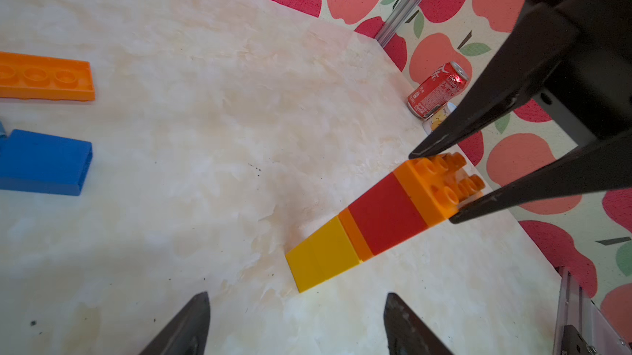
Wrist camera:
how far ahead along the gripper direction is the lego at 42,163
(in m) In the pointing direction, the distance still to close between the jaws and the lego at 42,163 is 0.071 m.
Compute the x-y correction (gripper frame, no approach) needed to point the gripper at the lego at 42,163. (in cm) Aligning the claw with the lego at 42,163 in the gripper frame takes 15.5 cm left and 2.1 cm up.
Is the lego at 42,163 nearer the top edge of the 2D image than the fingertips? Yes.
